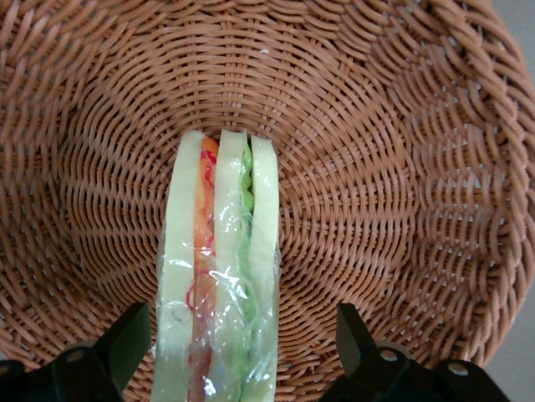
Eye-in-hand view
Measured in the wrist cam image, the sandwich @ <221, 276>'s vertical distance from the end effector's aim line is 0.030m up.
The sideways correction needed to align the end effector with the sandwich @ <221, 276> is 0.007m to the left.
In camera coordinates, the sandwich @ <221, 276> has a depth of 0.127m.
